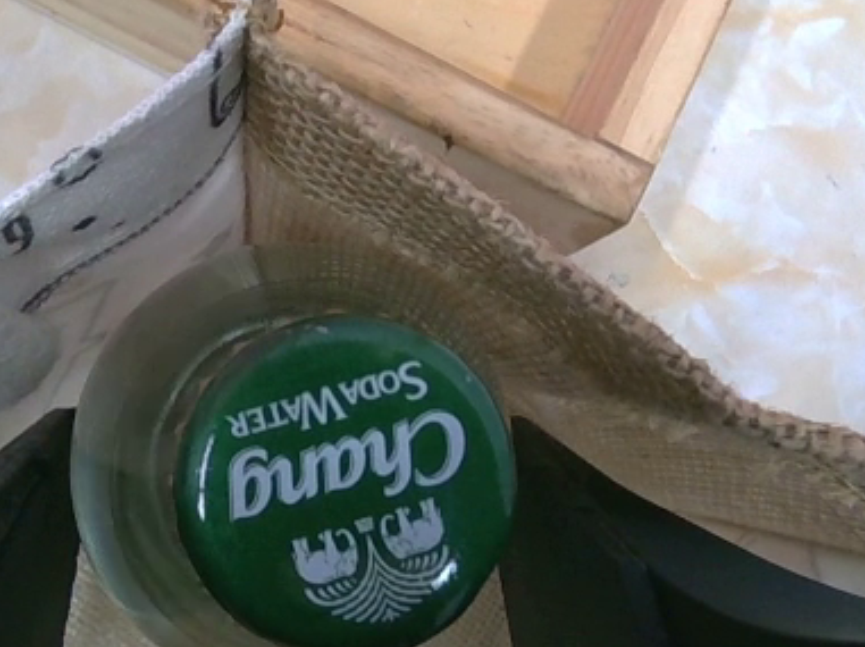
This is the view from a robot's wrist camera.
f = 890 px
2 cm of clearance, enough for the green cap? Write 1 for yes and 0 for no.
0

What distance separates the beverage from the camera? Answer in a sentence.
It's 8.7 cm away.

